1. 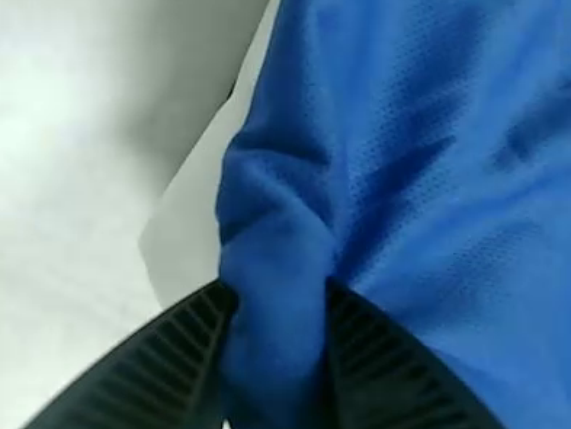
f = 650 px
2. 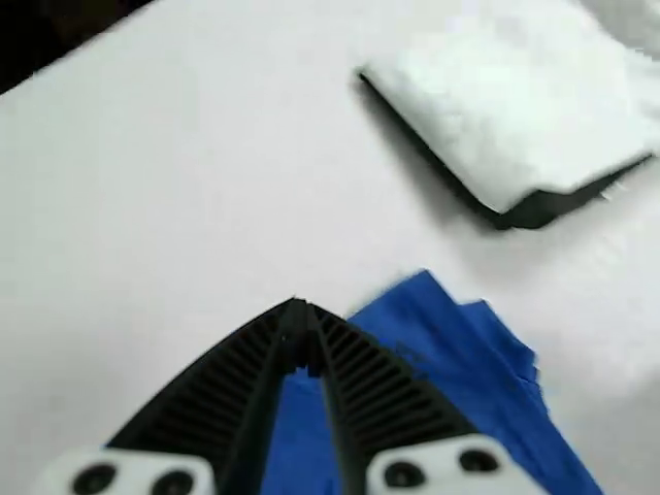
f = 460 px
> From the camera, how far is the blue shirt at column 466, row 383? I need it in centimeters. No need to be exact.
27 cm
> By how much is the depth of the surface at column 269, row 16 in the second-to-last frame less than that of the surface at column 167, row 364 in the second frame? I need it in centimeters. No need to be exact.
11 cm
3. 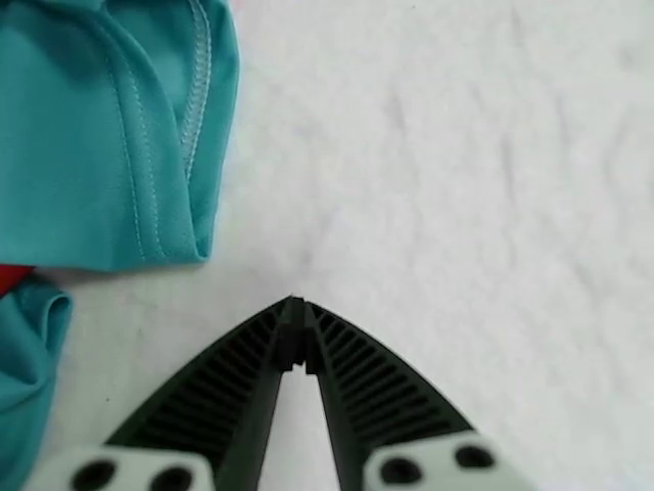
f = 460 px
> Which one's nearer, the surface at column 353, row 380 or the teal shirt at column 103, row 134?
the surface at column 353, row 380
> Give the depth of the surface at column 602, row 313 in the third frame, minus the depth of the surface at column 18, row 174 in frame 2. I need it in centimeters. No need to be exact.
-18 cm
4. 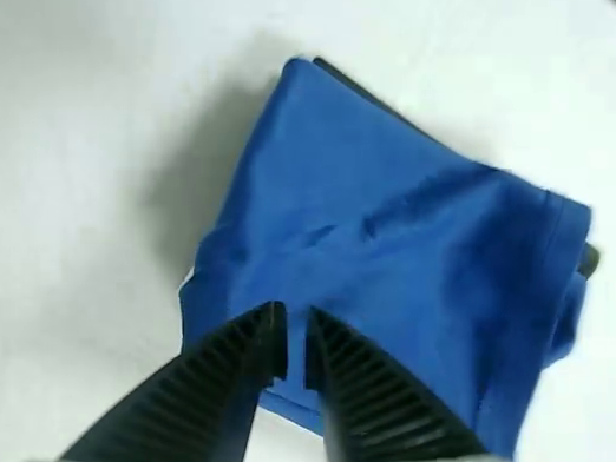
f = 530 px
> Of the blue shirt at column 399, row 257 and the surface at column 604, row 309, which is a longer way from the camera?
the surface at column 604, row 309
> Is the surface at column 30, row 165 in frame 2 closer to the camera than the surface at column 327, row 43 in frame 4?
no
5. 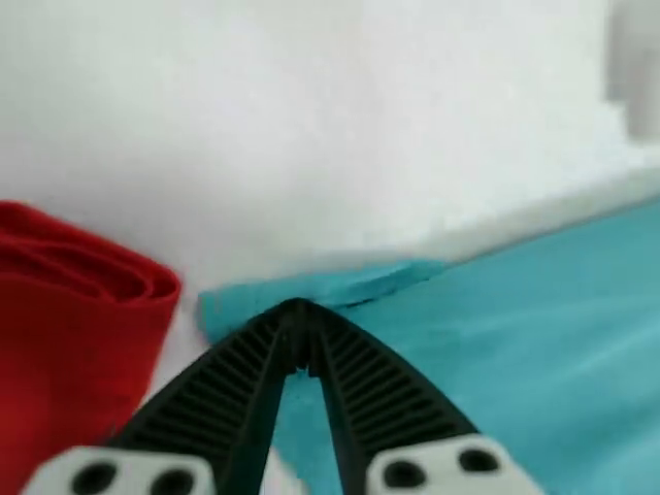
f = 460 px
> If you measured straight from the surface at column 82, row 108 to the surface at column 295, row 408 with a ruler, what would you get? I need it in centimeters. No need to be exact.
10 cm
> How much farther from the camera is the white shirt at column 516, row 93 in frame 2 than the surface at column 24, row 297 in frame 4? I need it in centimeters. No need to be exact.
4 cm
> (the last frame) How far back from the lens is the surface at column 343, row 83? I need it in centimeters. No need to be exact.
11 cm
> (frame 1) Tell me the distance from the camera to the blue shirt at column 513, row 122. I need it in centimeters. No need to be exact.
18 cm
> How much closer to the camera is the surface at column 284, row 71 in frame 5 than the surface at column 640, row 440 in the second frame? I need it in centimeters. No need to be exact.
16 cm
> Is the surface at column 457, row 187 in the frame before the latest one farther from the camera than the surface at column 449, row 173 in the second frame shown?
no
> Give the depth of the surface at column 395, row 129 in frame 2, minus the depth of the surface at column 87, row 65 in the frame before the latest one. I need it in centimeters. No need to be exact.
8 cm
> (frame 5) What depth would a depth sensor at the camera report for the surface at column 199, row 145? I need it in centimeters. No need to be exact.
11 cm
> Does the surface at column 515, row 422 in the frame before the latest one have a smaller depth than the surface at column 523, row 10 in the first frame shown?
no
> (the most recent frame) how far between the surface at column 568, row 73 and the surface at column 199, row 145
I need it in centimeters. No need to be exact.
9 cm
